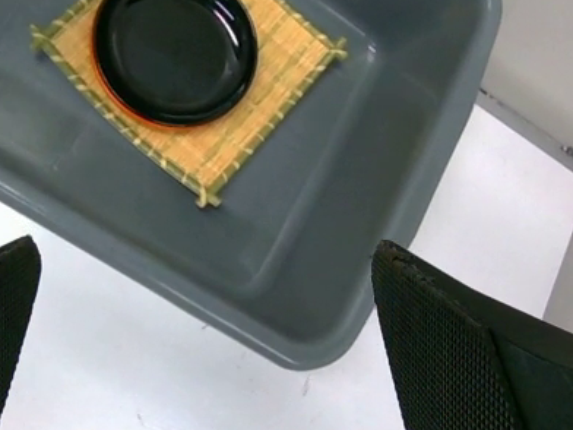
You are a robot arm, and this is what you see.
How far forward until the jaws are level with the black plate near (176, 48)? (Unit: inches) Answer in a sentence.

The remaining forward travel before the fingers are even with the black plate near (176, 48) is 13.7 in.

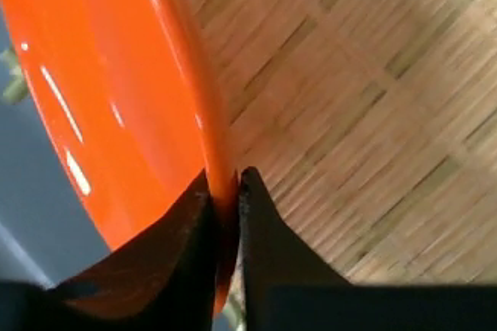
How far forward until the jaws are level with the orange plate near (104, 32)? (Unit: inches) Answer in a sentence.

The remaining forward travel before the fingers are even with the orange plate near (104, 32) is 2.3 in.

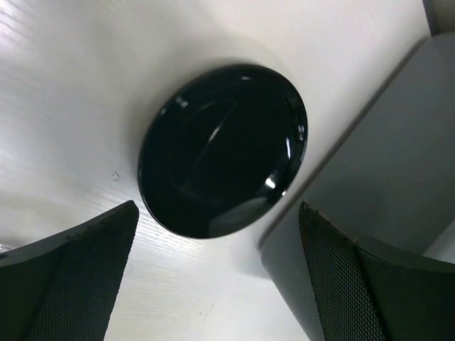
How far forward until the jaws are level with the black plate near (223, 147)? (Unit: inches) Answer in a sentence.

The remaining forward travel before the fingers are even with the black plate near (223, 147) is 2.7 in.

